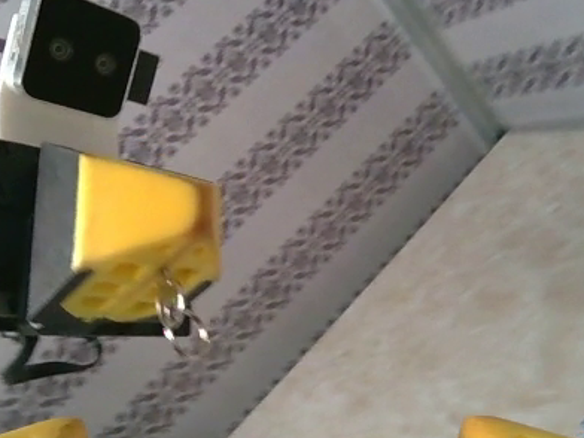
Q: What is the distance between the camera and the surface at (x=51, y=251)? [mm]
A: 174
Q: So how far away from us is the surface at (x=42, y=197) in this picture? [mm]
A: 187
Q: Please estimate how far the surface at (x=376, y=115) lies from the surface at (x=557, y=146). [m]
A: 0.255
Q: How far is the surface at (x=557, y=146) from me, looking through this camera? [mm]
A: 754
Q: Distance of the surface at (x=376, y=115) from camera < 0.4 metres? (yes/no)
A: No.
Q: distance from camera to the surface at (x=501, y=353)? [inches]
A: 21.8
